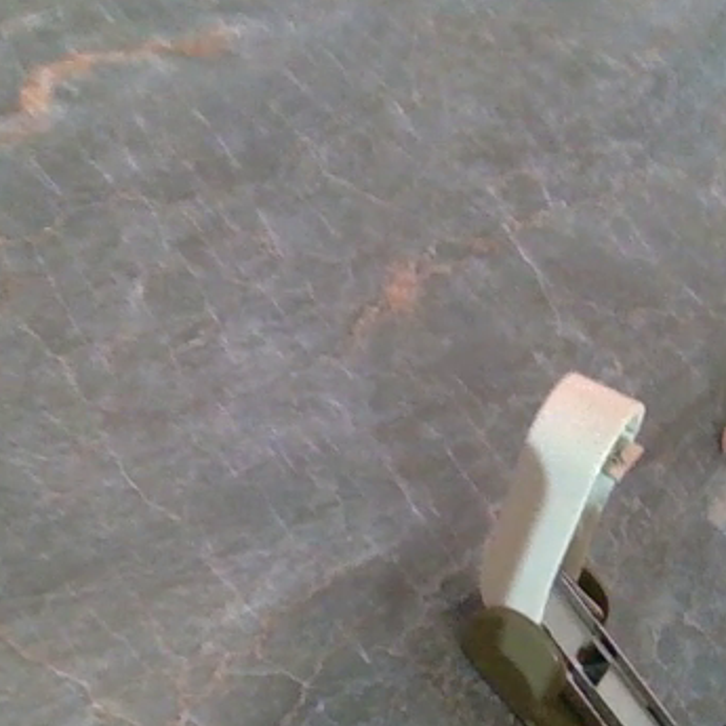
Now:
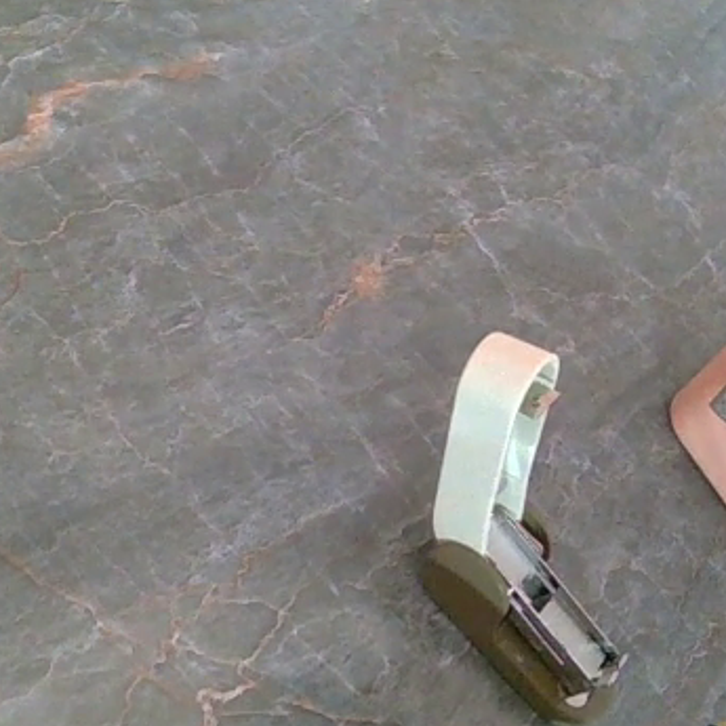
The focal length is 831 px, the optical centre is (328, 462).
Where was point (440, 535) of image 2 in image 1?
[490, 598]
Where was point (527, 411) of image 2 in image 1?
[607, 470]
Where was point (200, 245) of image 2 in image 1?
[217, 247]
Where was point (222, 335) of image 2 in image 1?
[240, 354]
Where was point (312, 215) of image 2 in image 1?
[341, 215]
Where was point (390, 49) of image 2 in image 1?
[424, 29]
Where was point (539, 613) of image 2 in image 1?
[597, 687]
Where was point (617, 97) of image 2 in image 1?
[661, 91]
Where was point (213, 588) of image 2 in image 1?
[227, 657]
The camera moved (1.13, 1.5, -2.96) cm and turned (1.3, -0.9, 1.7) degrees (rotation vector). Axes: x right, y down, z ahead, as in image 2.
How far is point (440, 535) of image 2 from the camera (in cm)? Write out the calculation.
Match in image 1: (490, 598)
Lens distortion: small
Corrected for the turn = (490, 598) rotated by (-1.3, 0.9, -1.7) degrees = (509, 613)
Disparity in y = 613 - 535 = 78 px
Pixels from centre = 613 - 462 = 151 px
Depth = (focal length * move down - pixels from centre * move ahead) / disparity = (831 * 1.5 - 151 * (-2.96)) / 78 = (1246.5 - (-446.96)) / 78 = 1693.46 / 78 = 21.7 cm
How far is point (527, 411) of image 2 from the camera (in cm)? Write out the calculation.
Match in image 1: (607, 470)
Lens distortion: small
Corrected for the turn = (607, 470) rotated by (-1.3, 0.9, -1.7) degrees = (622, 480)
Disparity in x = 622 - 527 = 95 px
Pixels from centre = 622 - 328 = 294 px
Depth = (focal length * move right - pixels from centre * move ahead) / disparity = (831 * 1.13 - 294 * (-2.96)) / 95 = (939.03 - (-870.24)) / 95 = 1809.27 / 95 = 19.0 cm
